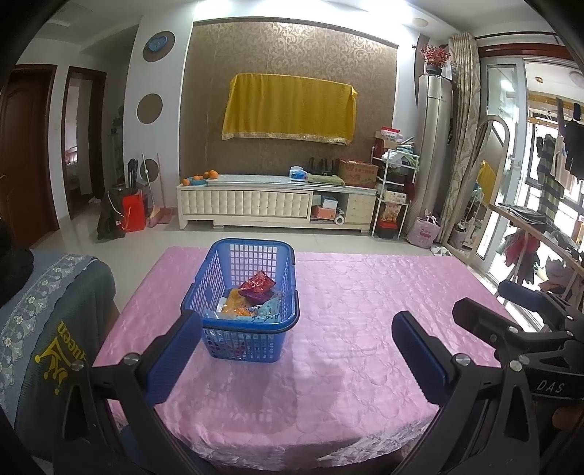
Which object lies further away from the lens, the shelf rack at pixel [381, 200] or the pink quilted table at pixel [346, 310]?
I think the shelf rack.
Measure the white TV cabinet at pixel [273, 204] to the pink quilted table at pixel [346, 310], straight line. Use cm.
Estimated: 139.4 cm.
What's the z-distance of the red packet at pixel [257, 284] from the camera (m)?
I'd say 0.508 m.
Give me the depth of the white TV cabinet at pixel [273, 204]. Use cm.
178.0 cm, roughly.
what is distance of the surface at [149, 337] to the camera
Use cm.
About 35.4 cm.
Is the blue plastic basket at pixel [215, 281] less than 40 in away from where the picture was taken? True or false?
true
